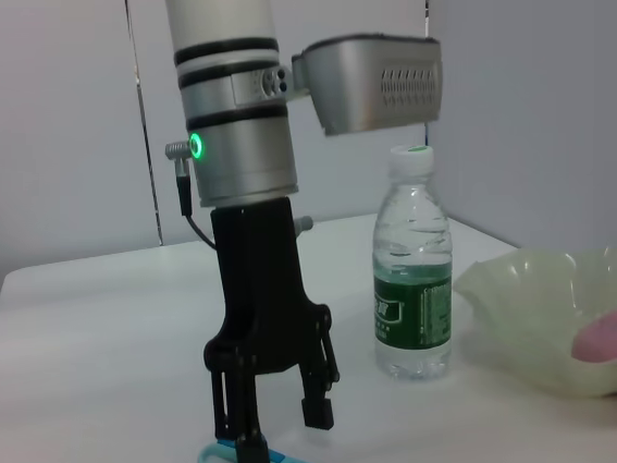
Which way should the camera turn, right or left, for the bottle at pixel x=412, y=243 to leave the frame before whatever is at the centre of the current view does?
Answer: left
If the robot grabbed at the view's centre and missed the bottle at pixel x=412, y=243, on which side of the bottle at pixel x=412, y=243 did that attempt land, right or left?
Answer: left
